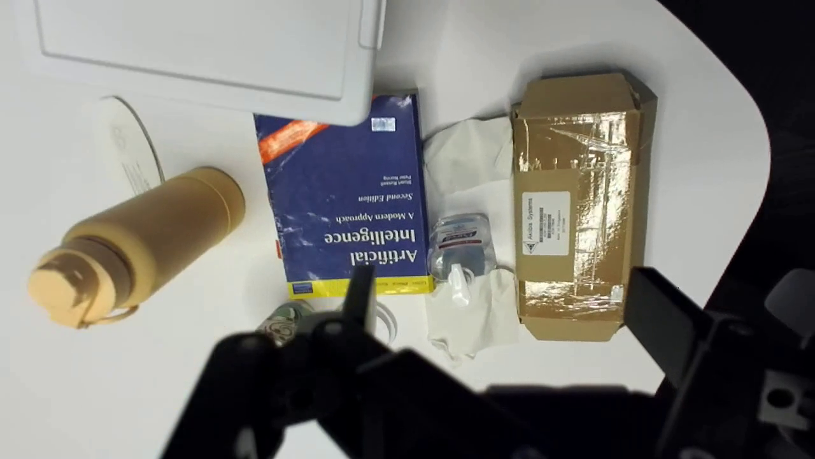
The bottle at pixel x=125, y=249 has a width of 8.4 cm.
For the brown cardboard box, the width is 14.7 cm.
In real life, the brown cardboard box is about 30.6 cm long.
